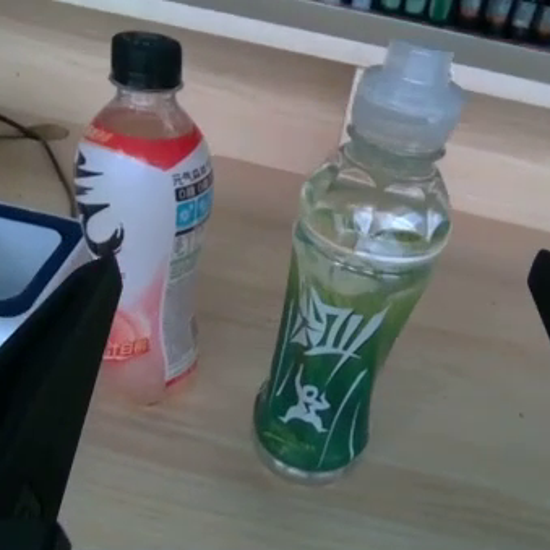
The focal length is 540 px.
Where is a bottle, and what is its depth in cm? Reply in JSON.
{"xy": [373, 224], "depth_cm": 20.8}
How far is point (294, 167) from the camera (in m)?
0.62
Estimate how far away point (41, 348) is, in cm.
9.0
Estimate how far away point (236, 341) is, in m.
0.39
